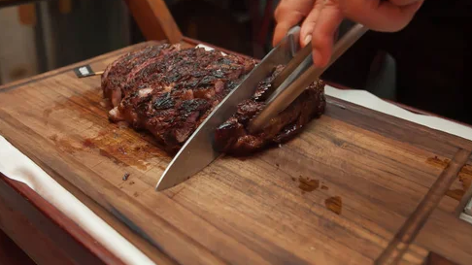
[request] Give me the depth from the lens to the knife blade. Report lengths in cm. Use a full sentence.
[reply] The camera depth at the knife blade is 55.5 centimetres.
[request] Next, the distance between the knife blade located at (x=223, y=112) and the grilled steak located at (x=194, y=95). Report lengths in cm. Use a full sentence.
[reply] In the real scene, the knife blade located at (x=223, y=112) and the grilled steak located at (x=194, y=95) are separated by 5.6 centimetres, point to point.
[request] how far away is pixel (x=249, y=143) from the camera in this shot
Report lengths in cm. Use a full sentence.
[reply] The camera depth at pixel (x=249, y=143) is 56.6 centimetres.
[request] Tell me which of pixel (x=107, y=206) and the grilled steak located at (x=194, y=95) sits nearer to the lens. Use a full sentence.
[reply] Weighing pixel (x=107, y=206) against the grilled steak located at (x=194, y=95) for camera distance, the nearer is pixel (x=107, y=206).
